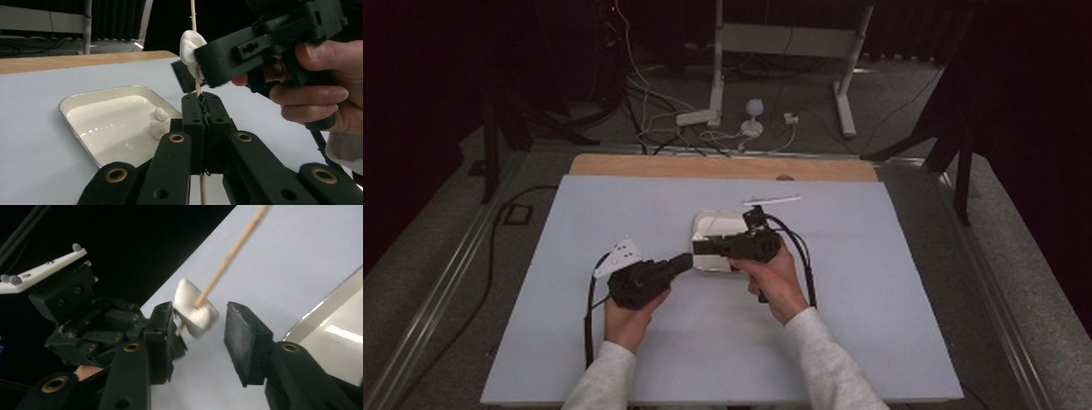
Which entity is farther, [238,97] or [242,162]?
[238,97]

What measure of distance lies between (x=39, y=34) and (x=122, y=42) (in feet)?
2.815

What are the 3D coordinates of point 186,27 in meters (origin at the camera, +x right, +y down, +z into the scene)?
(0.032, -0.449, 1.096)

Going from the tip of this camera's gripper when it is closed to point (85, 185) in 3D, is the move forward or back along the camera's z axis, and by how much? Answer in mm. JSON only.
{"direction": "forward", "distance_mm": 71}

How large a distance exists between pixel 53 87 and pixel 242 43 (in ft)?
0.997

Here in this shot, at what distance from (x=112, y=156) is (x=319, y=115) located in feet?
0.702

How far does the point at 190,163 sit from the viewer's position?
2.40 inches

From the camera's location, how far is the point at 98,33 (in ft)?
6.939

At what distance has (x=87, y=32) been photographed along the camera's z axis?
156.3cm

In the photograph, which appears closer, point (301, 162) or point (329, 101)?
point (329, 101)

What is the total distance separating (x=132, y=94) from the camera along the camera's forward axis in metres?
0.334

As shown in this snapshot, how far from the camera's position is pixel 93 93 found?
0.926 ft

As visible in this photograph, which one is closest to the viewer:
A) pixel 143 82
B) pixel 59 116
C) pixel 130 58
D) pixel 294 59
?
pixel 294 59

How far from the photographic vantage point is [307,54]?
4.85 inches

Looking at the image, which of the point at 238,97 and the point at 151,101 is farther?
the point at 238,97

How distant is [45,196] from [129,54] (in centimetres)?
44.7

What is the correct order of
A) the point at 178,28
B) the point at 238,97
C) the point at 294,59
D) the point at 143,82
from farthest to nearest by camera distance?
the point at 178,28 → the point at 238,97 → the point at 143,82 → the point at 294,59

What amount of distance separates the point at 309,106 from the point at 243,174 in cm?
13.0

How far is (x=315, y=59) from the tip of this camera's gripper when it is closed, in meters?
0.090

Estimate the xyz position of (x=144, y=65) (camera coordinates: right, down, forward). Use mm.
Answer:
(-94, -95, 469)

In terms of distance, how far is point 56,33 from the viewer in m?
1.765

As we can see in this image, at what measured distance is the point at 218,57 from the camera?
0.341 feet

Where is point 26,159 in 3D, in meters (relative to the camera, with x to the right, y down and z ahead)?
(-0.159, 0.058, 0.189)

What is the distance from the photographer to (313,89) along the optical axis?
0.147m

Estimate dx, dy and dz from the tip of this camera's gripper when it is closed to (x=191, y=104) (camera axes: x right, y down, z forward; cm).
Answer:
(-0.4, -0.7, -1.6)

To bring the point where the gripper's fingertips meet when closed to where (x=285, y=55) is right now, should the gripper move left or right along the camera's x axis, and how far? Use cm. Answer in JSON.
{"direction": "right", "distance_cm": 6.7}

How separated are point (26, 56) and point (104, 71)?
5.005ft
